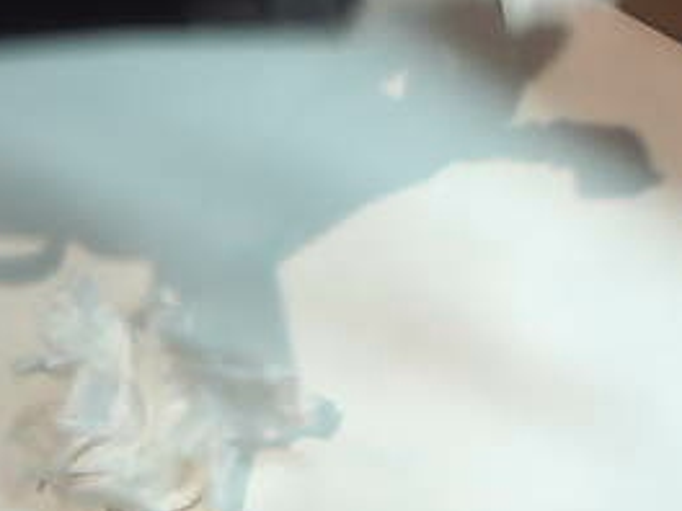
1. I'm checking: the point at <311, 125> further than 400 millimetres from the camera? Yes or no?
No.
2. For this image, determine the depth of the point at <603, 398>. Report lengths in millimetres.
231 millimetres.
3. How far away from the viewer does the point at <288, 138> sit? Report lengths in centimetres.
30 centimetres.
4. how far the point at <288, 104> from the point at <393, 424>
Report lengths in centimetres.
10 centimetres.
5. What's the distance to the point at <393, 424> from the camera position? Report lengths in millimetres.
246 millimetres.
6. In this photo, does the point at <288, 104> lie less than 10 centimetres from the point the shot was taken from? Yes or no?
No.
